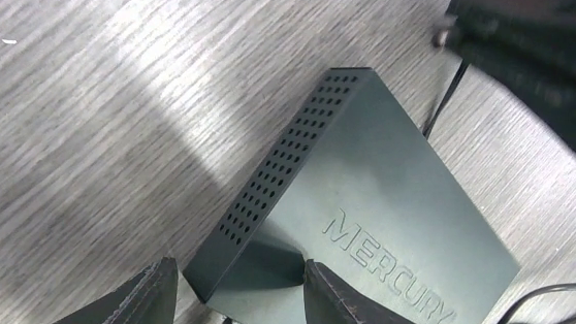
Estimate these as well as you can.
Input: Should the hand be moved left or right to match up with the flat black box marked MERCURY located at (380, 216)?
Output: Right
Input: Along the approach direction, how far is the flat black box marked MERCURY located at (380, 216) past the fingertips?
Output: 22 mm
